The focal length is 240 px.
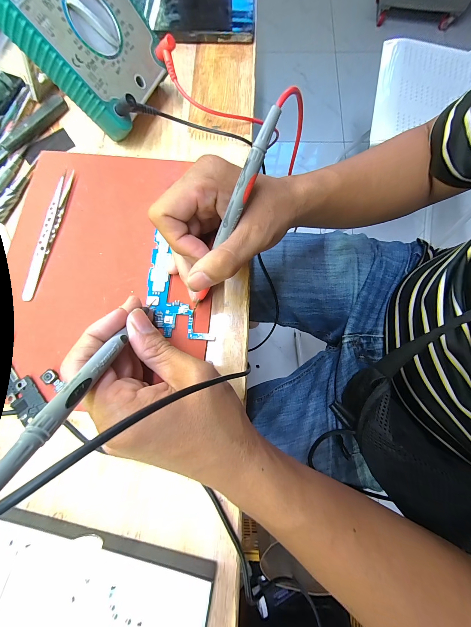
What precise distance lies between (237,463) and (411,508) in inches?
9.23

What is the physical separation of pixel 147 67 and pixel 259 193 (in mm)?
206

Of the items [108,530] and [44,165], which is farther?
[44,165]

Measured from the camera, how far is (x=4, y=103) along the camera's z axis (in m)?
0.256

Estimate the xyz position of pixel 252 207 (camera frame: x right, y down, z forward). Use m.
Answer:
(0.012, -0.073, 0.163)

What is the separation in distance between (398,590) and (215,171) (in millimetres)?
281

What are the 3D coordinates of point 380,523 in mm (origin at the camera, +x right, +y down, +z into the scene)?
(102, 149, 167)

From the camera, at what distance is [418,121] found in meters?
0.641

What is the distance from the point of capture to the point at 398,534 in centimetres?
16.8

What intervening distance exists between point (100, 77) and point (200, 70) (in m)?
0.135

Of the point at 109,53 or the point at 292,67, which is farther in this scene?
the point at 292,67

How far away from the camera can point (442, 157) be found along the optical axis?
9.62 inches

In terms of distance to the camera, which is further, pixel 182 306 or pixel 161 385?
pixel 182 306

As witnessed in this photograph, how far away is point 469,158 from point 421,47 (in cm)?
81.7

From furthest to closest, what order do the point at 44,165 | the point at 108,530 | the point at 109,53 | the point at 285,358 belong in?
the point at 285,358 → the point at 44,165 → the point at 109,53 → the point at 108,530

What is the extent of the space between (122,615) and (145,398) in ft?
0.565

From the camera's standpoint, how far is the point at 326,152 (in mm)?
1115

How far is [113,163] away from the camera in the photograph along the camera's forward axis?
0.244 meters

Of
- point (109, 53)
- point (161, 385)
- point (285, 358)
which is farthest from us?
point (285, 358)

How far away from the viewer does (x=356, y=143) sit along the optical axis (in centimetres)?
107.2

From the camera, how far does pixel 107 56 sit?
21.1 centimetres

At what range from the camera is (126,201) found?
0.233m

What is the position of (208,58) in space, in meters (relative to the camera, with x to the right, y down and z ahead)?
(-0.033, -0.312, 0.288)
